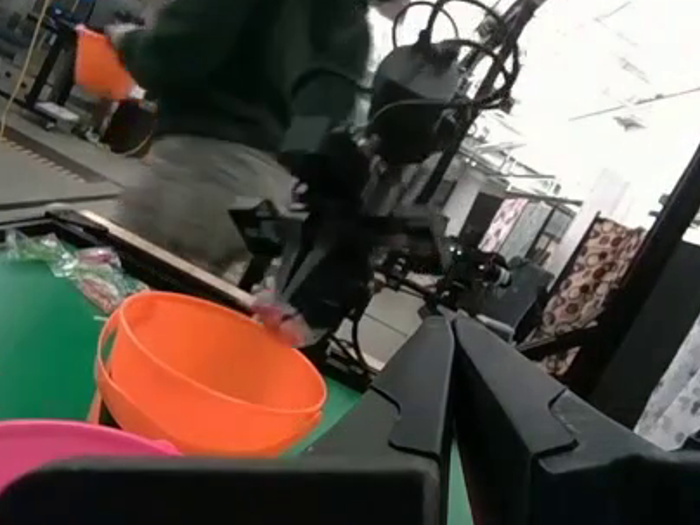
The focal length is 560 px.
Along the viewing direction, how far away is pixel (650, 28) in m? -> 3.49 metres
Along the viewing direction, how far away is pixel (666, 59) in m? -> 3.67 metres
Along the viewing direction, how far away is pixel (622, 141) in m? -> 4.40 metres
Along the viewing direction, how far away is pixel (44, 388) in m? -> 0.46 metres
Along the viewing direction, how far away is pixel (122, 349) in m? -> 0.34 metres
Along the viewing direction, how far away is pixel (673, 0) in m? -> 3.19 metres
